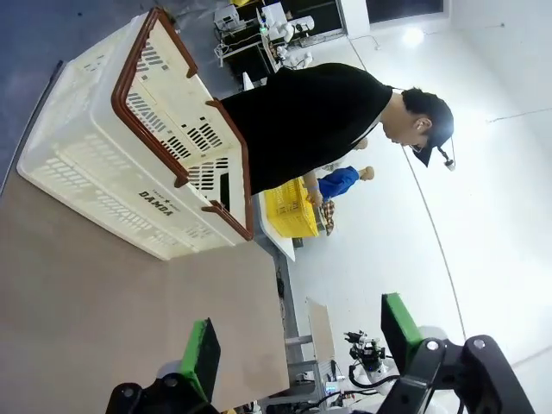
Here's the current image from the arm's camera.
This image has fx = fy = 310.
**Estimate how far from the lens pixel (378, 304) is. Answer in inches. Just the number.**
174.1

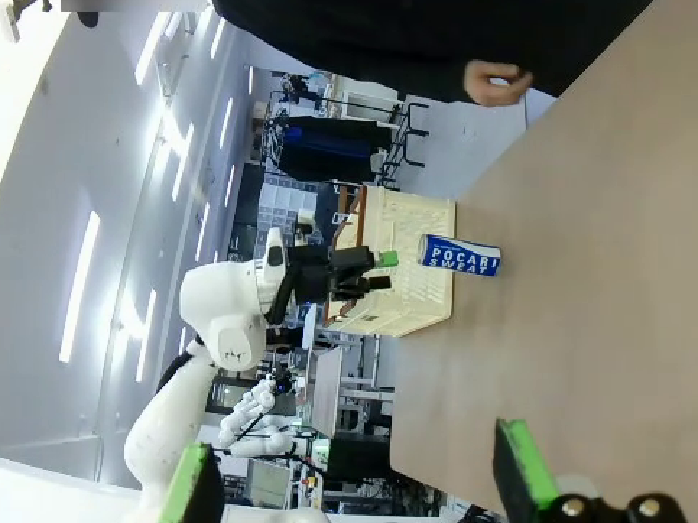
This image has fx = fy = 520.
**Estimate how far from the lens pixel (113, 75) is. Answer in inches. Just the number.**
127.3

